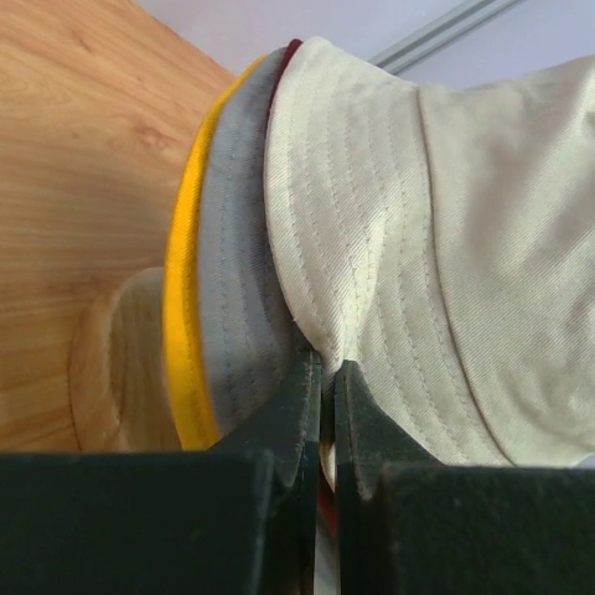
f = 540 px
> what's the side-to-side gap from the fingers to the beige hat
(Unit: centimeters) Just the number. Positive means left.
-5.1
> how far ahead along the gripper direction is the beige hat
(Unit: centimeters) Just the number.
3.6
